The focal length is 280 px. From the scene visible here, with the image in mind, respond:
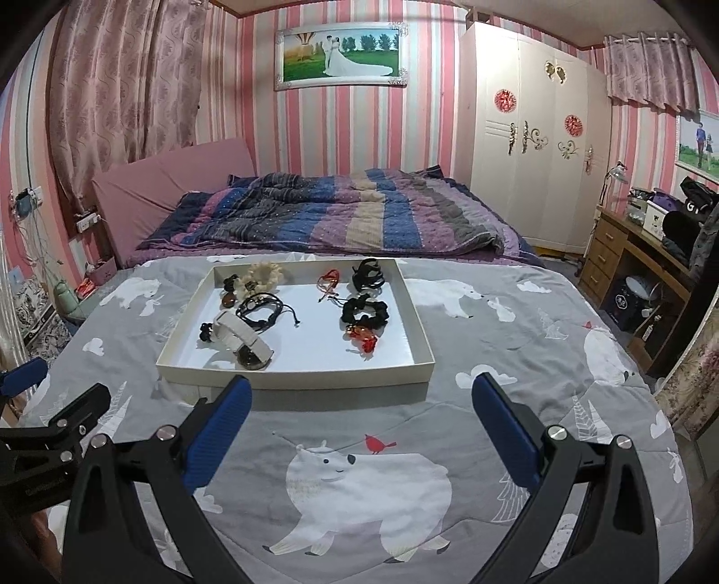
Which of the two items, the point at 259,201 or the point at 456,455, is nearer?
the point at 456,455

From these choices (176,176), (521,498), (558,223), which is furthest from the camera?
(558,223)

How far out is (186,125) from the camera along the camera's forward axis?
1584 millimetres

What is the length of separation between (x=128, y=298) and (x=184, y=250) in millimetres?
930

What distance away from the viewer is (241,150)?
2.456 metres

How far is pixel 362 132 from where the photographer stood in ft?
8.142

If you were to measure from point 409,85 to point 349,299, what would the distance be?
2.777 metres

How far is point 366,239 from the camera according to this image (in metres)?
1.155

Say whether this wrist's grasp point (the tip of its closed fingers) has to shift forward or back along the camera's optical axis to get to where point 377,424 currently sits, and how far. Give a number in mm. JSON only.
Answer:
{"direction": "forward", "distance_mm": 128}

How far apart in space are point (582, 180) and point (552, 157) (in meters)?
0.434

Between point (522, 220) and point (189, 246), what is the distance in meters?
2.676

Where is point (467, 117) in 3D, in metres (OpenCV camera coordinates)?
(0.972, -1.611, 1.984)

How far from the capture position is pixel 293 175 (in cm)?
177.1

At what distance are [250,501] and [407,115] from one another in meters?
2.998

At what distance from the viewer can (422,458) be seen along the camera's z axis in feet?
0.734

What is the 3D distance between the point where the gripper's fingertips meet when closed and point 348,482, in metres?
0.150

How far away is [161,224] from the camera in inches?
54.20

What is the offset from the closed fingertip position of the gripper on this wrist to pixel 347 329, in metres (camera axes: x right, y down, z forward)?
(-0.018, 0.010, 0.239)

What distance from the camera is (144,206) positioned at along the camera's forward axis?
1.279 m

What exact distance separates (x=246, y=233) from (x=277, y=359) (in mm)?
1077

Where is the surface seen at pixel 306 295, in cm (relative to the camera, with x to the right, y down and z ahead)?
(-8.6, 0.0, 43.9)

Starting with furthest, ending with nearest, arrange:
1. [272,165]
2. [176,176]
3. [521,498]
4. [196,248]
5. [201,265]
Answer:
[272,165] → [176,176] → [196,248] → [201,265] → [521,498]

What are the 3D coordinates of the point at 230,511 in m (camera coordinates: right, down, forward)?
(-0.113, 0.190, 0.167)

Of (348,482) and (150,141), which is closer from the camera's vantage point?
(348,482)

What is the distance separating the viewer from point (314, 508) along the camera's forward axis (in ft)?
0.595

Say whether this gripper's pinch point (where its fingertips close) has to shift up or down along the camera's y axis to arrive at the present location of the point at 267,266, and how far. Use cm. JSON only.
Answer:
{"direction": "up", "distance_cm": 8.5}

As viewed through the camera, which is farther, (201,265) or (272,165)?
(272,165)
